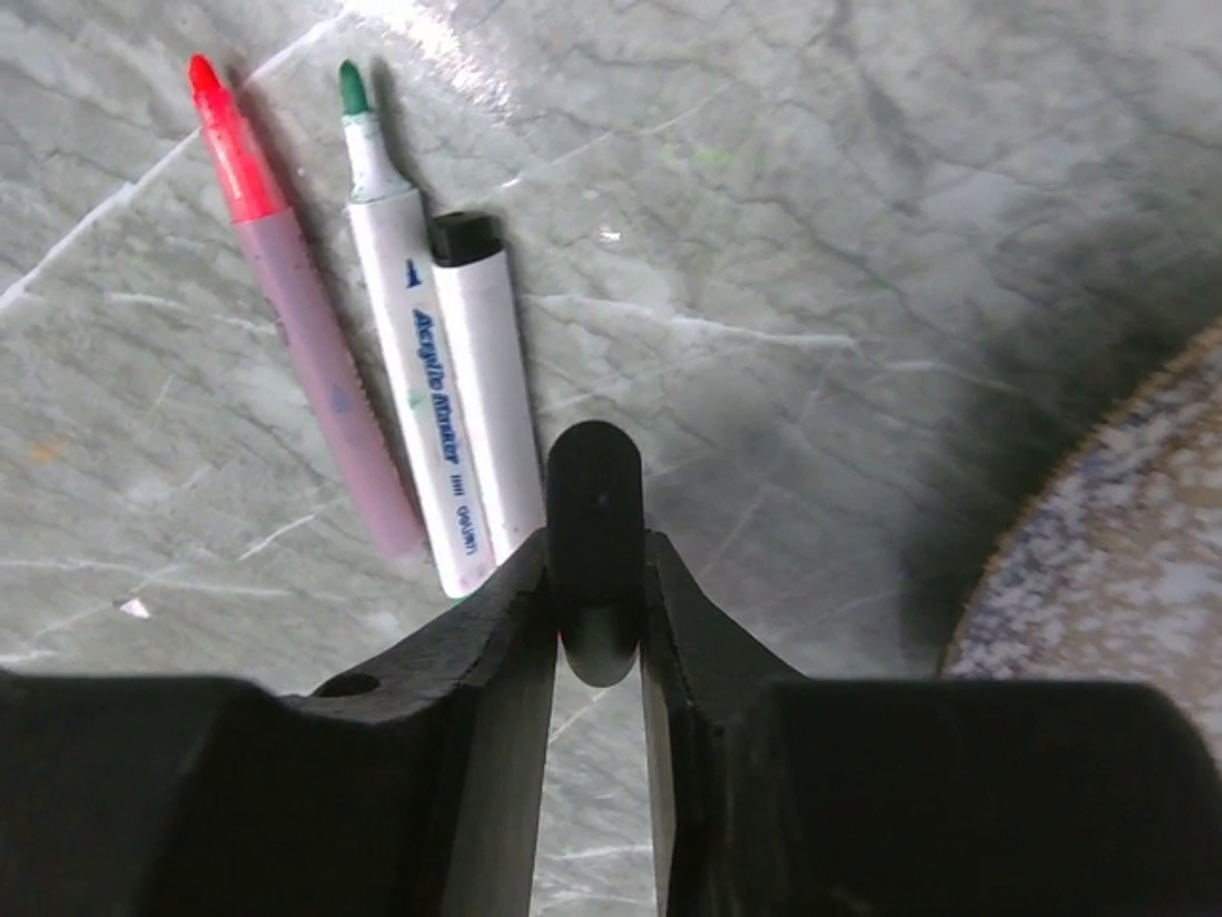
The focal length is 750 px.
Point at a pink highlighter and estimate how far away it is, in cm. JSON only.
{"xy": [264, 224], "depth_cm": 13.1}
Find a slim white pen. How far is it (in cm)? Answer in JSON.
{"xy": [384, 209], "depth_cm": 12.6}
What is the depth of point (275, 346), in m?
0.156
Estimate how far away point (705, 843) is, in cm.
6.2
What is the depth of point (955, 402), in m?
0.133
